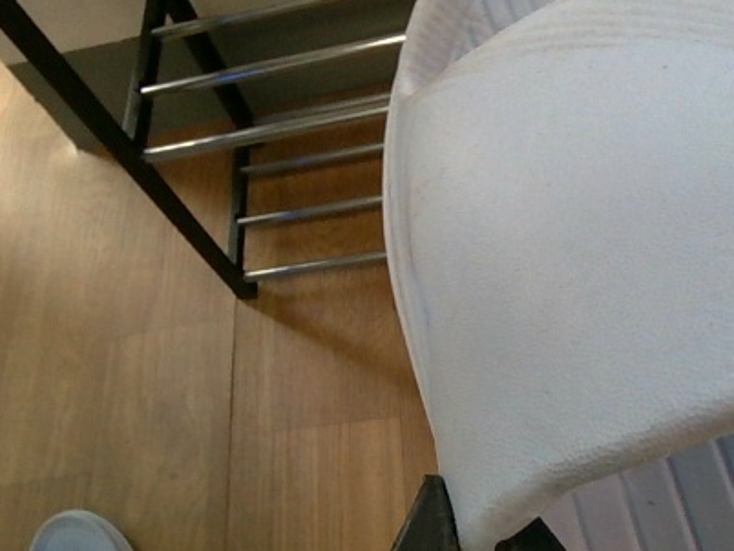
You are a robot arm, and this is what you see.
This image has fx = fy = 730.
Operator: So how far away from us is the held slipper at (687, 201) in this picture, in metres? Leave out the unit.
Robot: 0.076
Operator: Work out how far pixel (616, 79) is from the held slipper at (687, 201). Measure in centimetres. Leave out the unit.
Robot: 2.3
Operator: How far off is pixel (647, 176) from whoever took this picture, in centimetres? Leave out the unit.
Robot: 8.0
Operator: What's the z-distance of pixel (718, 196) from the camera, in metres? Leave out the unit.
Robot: 0.074
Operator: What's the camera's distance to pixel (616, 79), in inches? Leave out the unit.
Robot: 3.6
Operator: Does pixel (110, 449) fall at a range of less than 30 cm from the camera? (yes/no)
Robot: no
